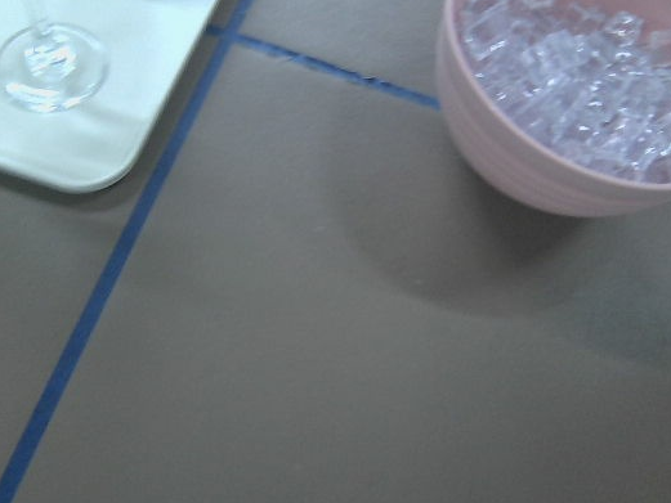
Is point [349, 372] more in the foreground than point [213, 138]?
Answer: yes
Is point [93, 471] more in the foreground than point [470, 377]?
Answer: yes
Is point [326, 135] more in the foreground than point [496, 441]?
Answer: no
